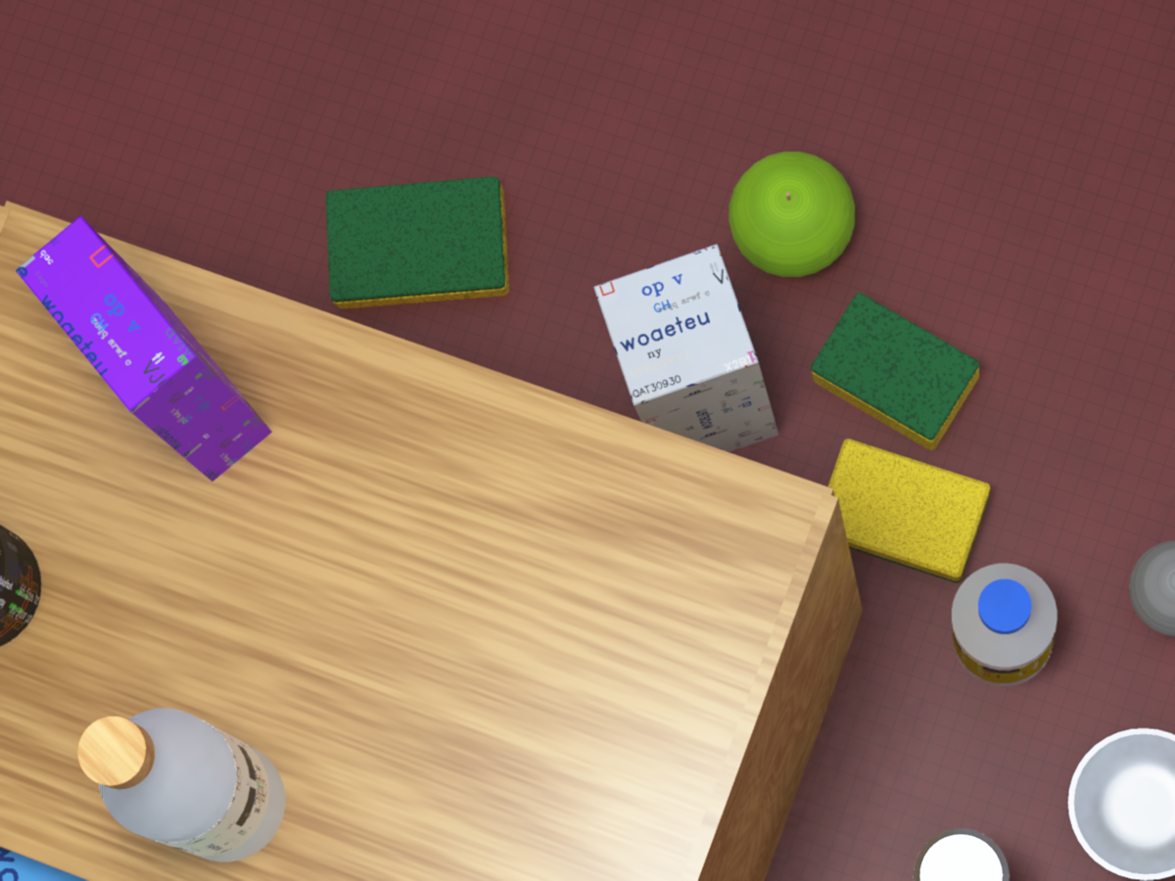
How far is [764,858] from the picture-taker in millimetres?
1982

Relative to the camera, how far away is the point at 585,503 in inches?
67.22

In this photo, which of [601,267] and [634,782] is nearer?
[634,782]

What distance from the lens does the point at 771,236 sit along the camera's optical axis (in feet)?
6.706

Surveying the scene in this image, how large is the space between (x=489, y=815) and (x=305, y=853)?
0.093 metres

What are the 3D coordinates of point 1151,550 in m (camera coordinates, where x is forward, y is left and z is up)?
(2.006, -0.332, -0.065)

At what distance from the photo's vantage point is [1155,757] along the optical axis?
2013 mm

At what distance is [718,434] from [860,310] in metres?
0.118

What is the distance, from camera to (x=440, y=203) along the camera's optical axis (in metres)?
2.113

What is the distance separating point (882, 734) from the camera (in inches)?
80.38

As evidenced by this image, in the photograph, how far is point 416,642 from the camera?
1.703m

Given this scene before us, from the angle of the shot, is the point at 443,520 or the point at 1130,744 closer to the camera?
the point at 443,520

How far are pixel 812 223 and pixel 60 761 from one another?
23.41 inches

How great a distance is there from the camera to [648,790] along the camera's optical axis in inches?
65.95

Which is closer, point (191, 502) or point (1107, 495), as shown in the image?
point (191, 502)

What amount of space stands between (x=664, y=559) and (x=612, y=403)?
16.24 inches

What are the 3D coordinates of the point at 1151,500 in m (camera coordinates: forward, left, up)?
(2.052, -0.340, -0.036)
